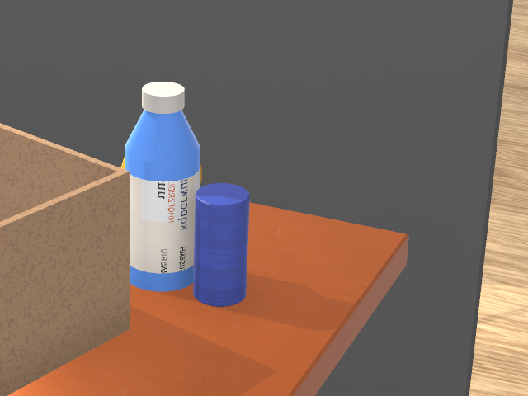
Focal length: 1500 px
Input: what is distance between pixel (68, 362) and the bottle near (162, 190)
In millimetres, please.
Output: 143 millimetres.
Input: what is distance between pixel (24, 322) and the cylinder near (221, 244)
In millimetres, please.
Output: 166 millimetres.
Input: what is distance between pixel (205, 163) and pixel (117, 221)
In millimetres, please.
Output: 542 millimetres.
